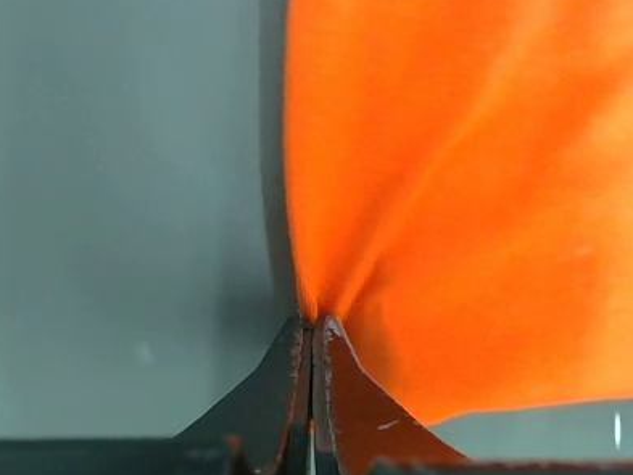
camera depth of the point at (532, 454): 34 millimetres
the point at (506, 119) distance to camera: 146 millimetres
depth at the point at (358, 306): 146 millimetres
